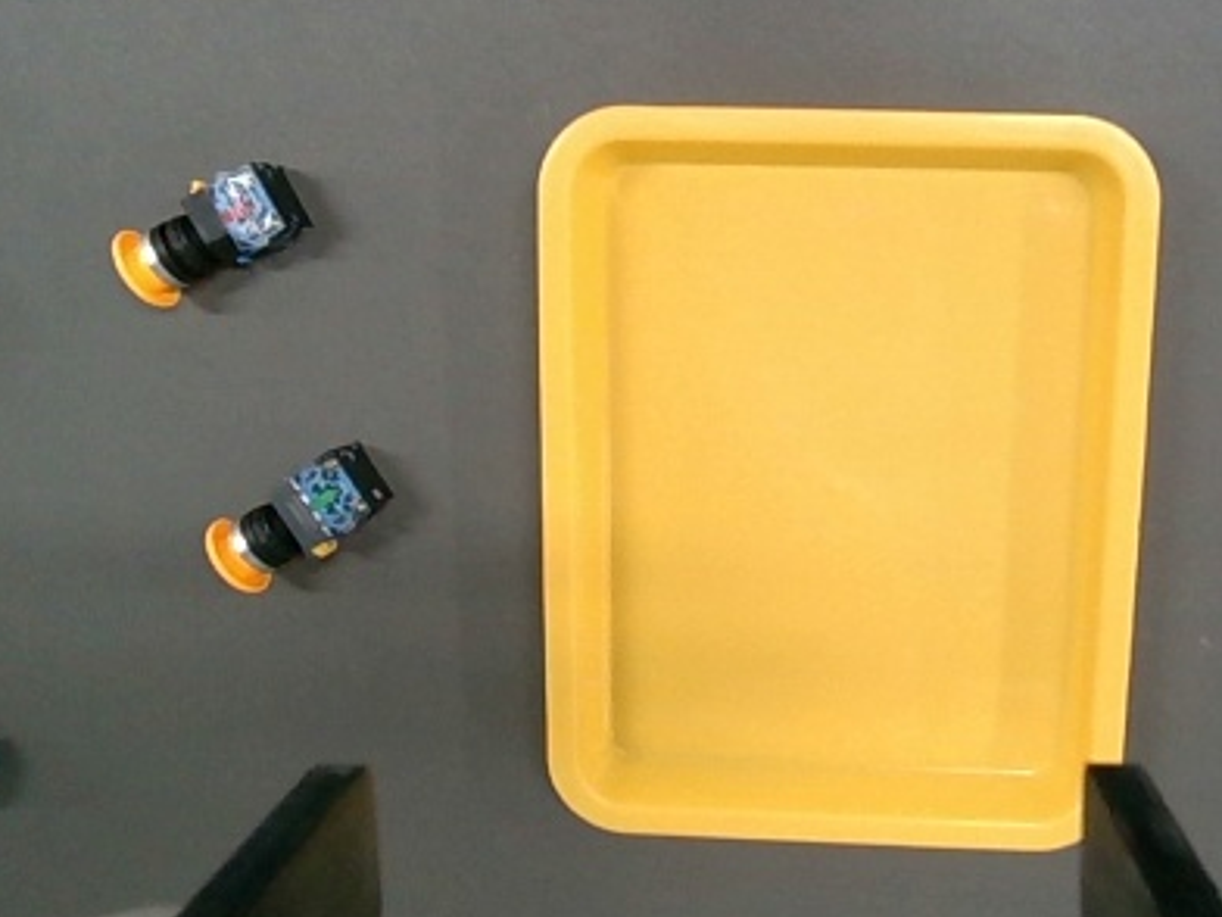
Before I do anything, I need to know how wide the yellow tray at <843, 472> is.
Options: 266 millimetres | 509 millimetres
266 millimetres

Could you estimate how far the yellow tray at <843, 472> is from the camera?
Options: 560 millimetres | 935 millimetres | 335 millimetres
560 millimetres

